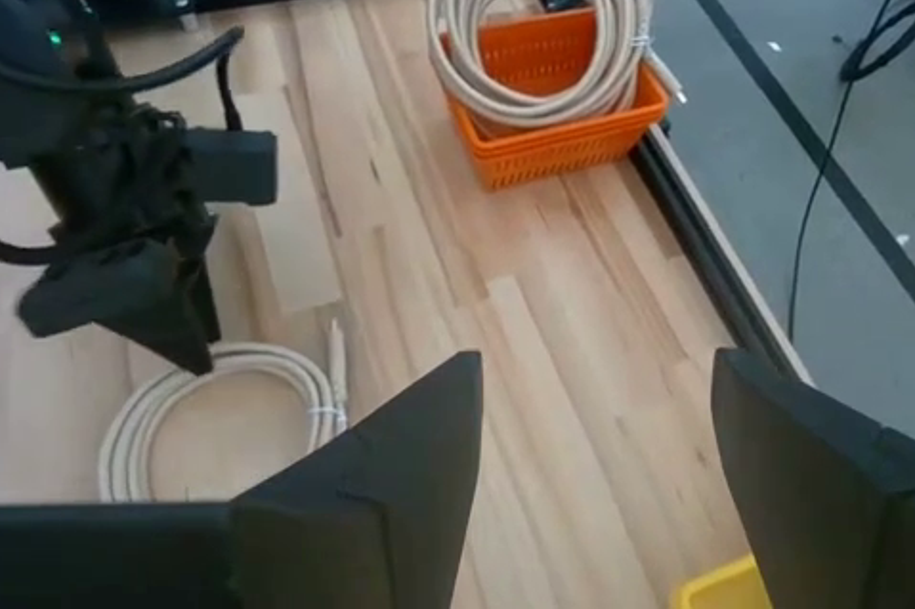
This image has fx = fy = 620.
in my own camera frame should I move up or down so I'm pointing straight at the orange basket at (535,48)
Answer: up
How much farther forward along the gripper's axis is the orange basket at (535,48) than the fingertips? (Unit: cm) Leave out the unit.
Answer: 42.6
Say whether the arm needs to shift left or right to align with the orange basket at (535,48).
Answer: left
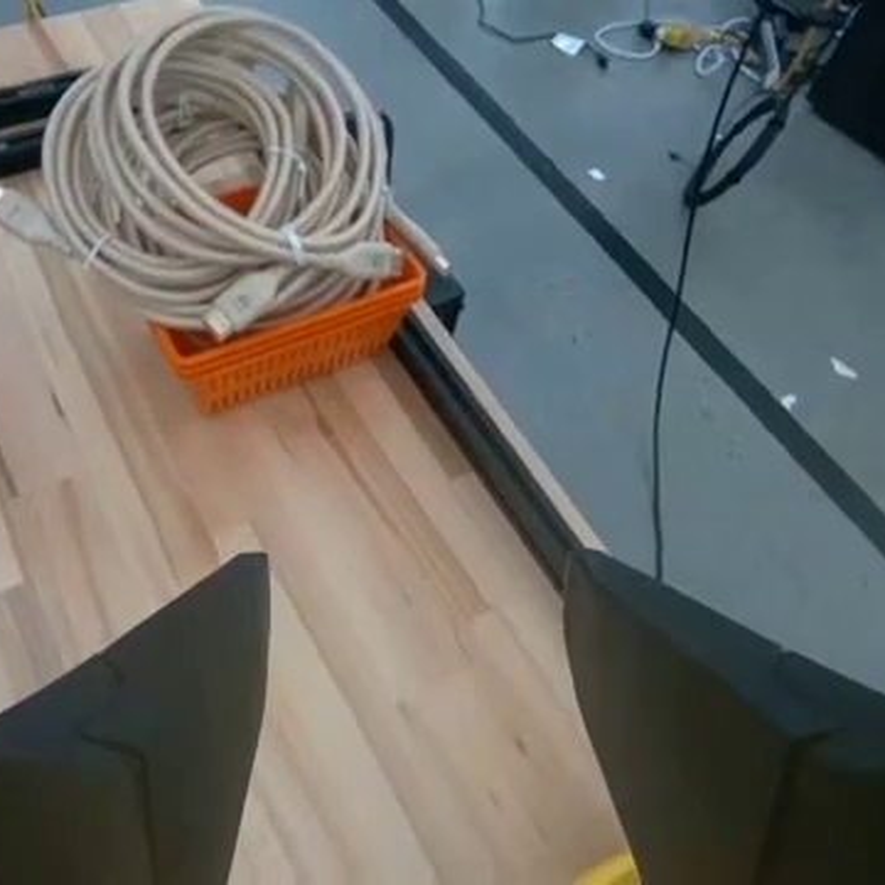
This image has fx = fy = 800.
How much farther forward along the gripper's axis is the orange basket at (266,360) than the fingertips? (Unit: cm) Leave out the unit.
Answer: 33.6
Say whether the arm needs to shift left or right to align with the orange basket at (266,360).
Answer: left
